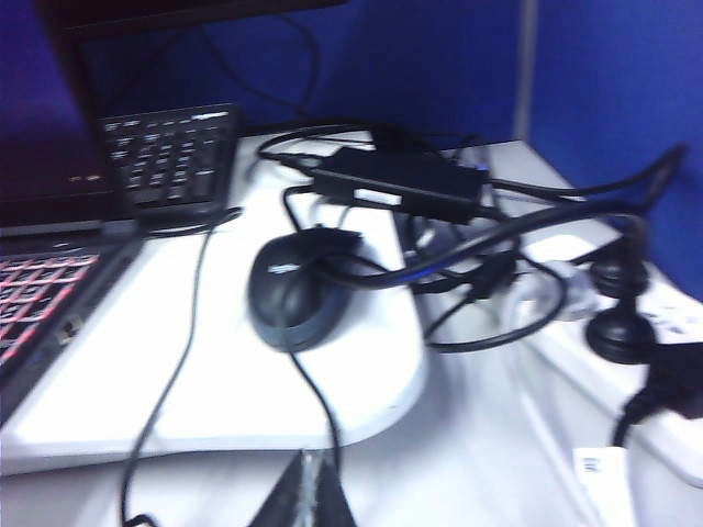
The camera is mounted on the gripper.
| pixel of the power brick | (x=401, y=181) |
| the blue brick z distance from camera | Blue brick not found |
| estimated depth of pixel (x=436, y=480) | 25.3 cm |
